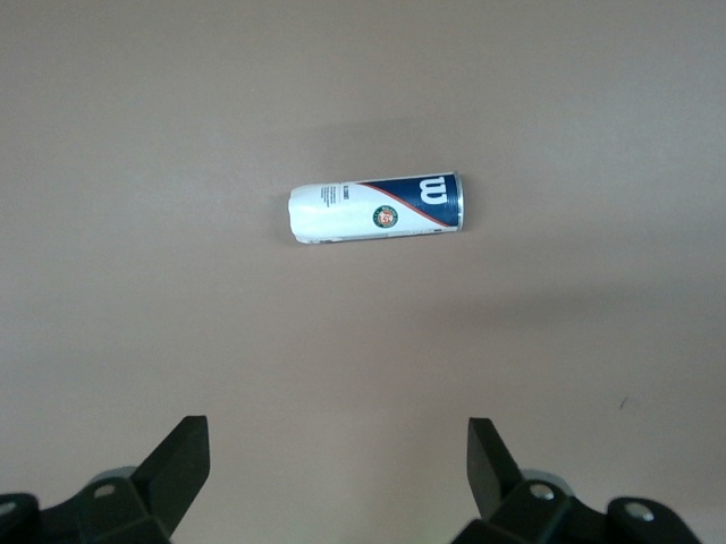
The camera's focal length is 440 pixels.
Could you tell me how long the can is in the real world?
20.6cm
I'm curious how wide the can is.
6.9cm
